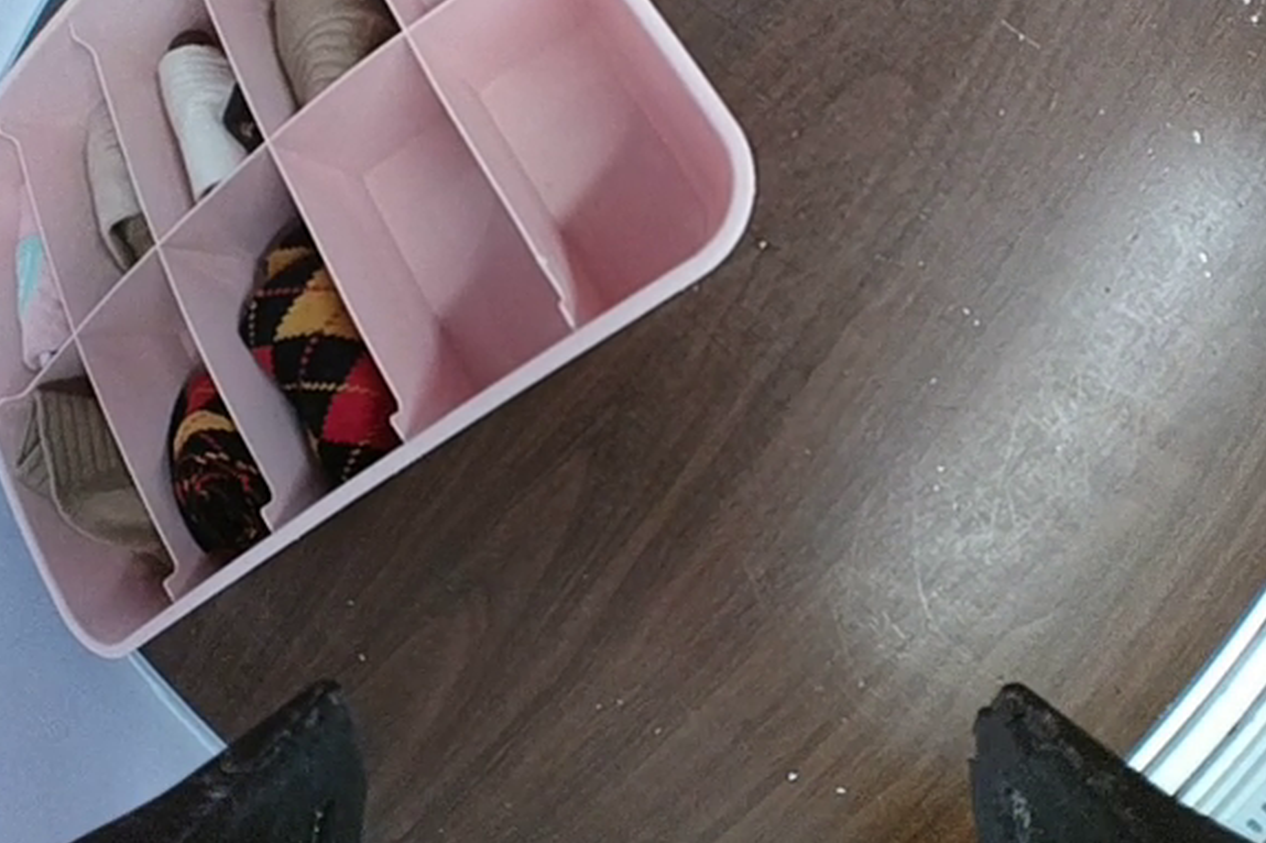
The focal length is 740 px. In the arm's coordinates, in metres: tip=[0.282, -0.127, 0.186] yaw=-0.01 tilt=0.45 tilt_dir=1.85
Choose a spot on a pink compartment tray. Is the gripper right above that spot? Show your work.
Pink compartment tray: pixel (461, 243)
Going straight down, the gripper lands at: (731, 499)
Gap right in the image ~ -0.102 m
Gap up in the image ~ 0.095 m
Image right, in the arm's axes = (cos(yaw), sin(yaw)) = (cos(-0.01), sin(-0.01)) = (1.000, -0.010)
Image up, in the arm's axes = (-sin(yaw), cos(yaw)) = (0.010, 1.000)
Move = gap right * image right + gap up * image up = -0.102 * (1.000, -0.010) + 0.095 * (0.010, 1.000) = (-0.101, 0.096) m
New position = tip + move = (0.282, -0.127) + (-0.101, 0.096) = (0.181, -0.031) m
Distance to move = sqrt((-0.101)**2 + 0.096**2) = 0.139 m
Lined up (within 0.02 m)? 0.139 >= 0.02, so no
